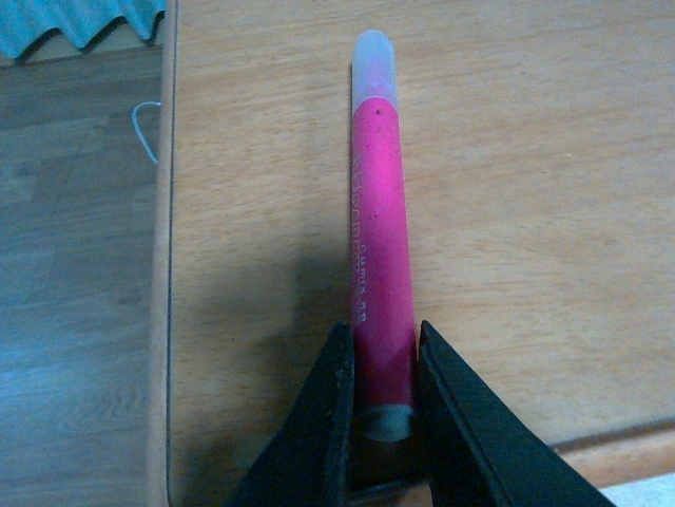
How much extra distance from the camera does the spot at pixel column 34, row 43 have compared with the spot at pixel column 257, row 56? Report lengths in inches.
32.0
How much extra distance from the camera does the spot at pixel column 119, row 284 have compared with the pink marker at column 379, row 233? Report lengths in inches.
23.6
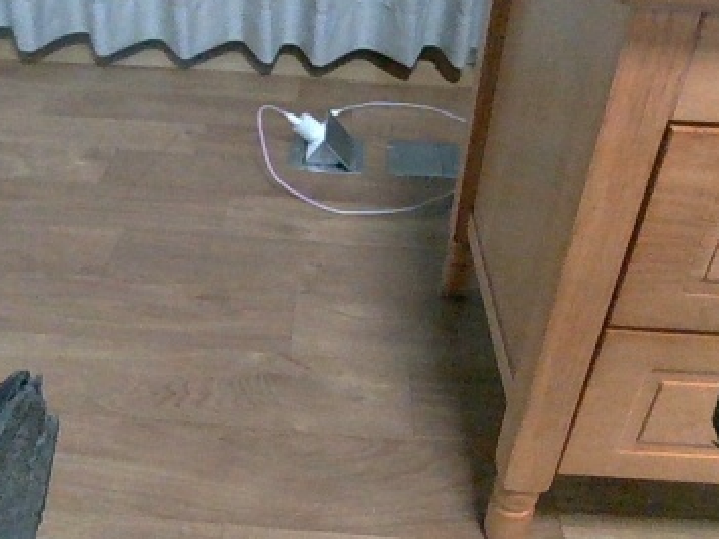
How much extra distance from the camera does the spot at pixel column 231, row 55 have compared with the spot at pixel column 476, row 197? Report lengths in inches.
26.4
